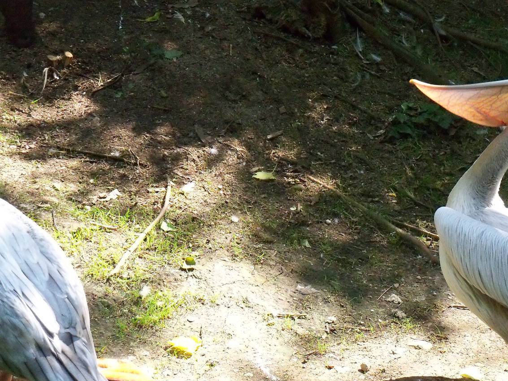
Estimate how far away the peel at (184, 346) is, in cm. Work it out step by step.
Edge pixels: (166, 343), (202, 341)
Physical span ≈ 9.1 cm
Span in the image = √((202 - 166)² + (343 - 341)²) = 36 px
Focal length ≈ 2190 px
Distance from the camera = focal length · physical span / span in the image = 2190 · 9.1 / 36 = 553.6 cm
